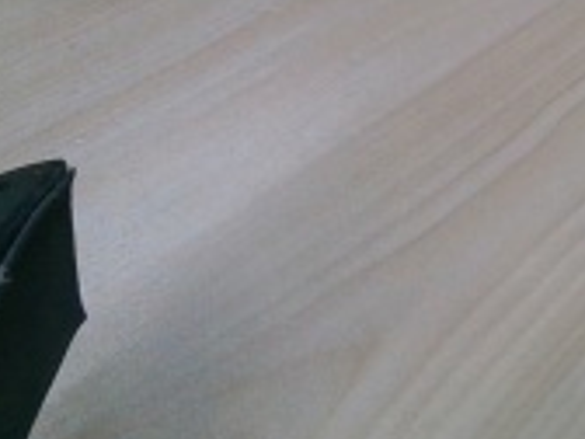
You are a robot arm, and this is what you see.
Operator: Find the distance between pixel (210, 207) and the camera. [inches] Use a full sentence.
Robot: Pixel (210, 207) sits 6.3 in from the camera.
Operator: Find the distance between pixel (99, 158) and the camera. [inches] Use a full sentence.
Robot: Pixel (99, 158) sits 6.2 in from the camera.
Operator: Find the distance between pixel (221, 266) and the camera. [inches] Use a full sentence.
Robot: Pixel (221, 266) sits 6.1 in from the camera.
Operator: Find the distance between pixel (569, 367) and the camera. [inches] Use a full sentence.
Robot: Pixel (569, 367) sits 6.5 in from the camera.
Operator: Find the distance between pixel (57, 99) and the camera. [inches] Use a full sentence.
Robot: Pixel (57, 99) sits 6.3 in from the camera.
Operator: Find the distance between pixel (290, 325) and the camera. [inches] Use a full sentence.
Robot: Pixel (290, 325) sits 6.0 in from the camera.
